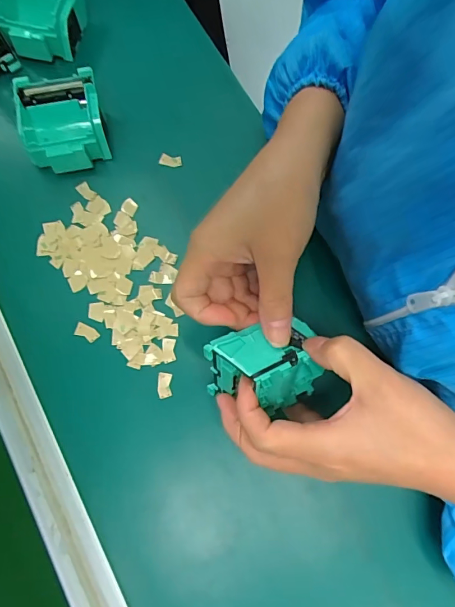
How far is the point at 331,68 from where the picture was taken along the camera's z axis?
271 millimetres

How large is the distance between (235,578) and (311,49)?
382 mm

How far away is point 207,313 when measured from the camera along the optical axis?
276 mm

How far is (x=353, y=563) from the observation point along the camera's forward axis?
325mm

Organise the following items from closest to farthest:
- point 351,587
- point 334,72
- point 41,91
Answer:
point 334,72 < point 351,587 < point 41,91

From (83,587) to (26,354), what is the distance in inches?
7.27

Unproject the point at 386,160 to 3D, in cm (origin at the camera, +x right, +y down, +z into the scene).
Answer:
(8.8, -7.9, 23.6)

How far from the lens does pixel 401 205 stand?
23.2 cm

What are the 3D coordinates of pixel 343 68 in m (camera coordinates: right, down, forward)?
(0.073, -0.148, 0.267)

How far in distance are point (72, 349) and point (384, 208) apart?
0.873ft

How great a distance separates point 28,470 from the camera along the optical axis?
0.334 meters

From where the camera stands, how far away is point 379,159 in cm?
23.9

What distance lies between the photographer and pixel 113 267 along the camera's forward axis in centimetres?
37.3

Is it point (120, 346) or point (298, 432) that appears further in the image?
point (120, 346)

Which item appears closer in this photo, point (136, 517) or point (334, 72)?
point (334, 72)

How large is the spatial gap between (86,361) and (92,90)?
0.239 metres

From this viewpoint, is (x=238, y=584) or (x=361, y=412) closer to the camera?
(x=361, y=412)

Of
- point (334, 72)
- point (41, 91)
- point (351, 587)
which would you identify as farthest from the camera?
point (41, 91)

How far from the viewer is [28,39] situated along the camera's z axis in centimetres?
39.9

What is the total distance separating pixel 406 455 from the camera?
0.774ft

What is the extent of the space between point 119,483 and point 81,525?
40mm

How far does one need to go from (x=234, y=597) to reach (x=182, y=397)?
154mm

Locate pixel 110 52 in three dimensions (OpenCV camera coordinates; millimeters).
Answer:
(-118, -252, 428)
